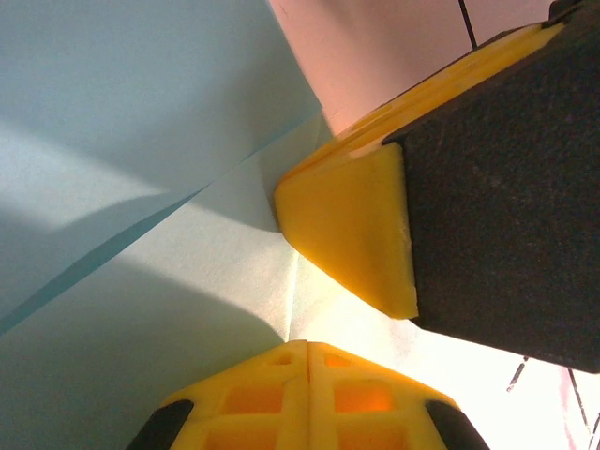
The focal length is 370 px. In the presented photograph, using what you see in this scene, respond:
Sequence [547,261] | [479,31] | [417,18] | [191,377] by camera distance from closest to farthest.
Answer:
[547,261]
[191,377]
[417,18]
[479,31]

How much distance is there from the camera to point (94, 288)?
0.068 meters

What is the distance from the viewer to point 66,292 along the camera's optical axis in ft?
0.216

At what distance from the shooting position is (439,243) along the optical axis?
0.060 metres

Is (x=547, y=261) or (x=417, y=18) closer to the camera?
(x=547, y=261)

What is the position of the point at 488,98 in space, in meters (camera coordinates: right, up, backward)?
(0.026, 0.017, -0.049)

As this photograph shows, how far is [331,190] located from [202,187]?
2.9 cm

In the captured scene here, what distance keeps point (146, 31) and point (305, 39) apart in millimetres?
41

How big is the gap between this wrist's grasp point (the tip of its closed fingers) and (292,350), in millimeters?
11

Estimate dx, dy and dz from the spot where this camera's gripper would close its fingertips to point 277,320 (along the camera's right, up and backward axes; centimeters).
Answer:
(-0.6, 1.1, 0.2)

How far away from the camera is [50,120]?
0.211 feet

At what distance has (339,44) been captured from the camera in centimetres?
10.5

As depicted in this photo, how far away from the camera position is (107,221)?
7.0cm

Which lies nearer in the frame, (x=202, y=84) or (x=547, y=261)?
(x=547, y=261)

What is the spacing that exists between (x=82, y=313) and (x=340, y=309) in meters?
0.064

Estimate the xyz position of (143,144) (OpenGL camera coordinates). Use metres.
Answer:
(-0.031, 0.016, -0.074)

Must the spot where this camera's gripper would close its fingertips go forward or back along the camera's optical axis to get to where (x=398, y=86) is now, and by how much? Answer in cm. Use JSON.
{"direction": "forward", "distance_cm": 2.6}

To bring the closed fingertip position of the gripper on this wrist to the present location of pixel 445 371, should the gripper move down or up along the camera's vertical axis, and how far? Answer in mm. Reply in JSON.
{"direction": "down", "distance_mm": 18}

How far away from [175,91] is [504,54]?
0.205 feet

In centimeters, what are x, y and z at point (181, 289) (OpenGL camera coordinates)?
(-2.5, -1.3, -7.8)

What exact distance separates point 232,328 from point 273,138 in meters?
0.046

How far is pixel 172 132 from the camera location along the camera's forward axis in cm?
7.7

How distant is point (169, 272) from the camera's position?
0.076 metres

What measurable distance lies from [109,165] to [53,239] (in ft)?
0.054

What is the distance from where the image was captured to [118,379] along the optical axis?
0.232 ft

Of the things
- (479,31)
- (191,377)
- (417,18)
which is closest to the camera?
(191,377)

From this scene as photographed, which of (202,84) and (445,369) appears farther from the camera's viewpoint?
(445,369)
